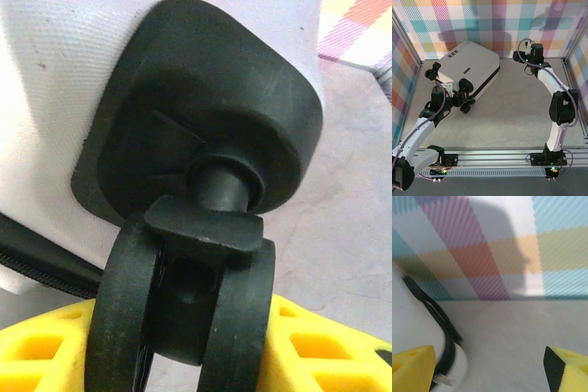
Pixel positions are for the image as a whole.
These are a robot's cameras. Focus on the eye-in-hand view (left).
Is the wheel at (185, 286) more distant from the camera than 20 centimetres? No
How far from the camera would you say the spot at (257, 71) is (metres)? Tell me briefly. The spot at (257, 71) sits 0.081 metres from the camera.
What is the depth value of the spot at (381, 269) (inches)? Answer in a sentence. The estimated depth of the spot at (381, 269) from the camera is 17.9 inches.
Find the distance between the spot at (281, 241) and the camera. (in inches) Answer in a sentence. Measured from the camera, the spot at (281, 241) is 15.4 inches away.
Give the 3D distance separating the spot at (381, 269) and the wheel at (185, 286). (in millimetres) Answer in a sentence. The direct distance between the spot at (381, 269) and the wheel at (185, 286) works out to 464 millimetres.
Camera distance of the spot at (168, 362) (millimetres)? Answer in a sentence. The range from the camera to the spot at (168, 362) is 264 millimetres.
